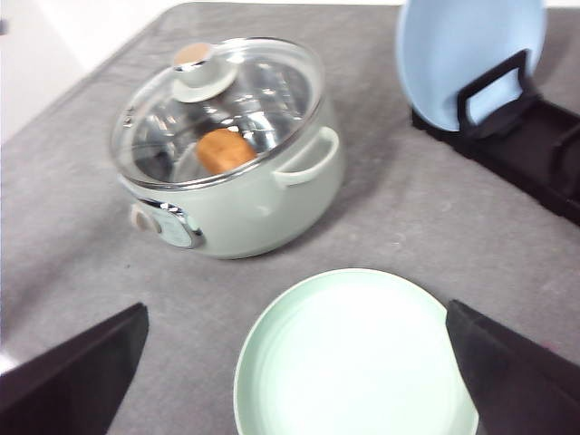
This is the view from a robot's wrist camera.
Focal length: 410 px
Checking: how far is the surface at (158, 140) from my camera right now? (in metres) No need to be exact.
0.48
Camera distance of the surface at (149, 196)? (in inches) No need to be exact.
15
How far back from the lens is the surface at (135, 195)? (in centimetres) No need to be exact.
40
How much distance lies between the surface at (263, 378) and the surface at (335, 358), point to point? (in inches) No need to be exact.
3
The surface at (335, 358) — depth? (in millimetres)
369
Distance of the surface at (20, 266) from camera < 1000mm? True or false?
true
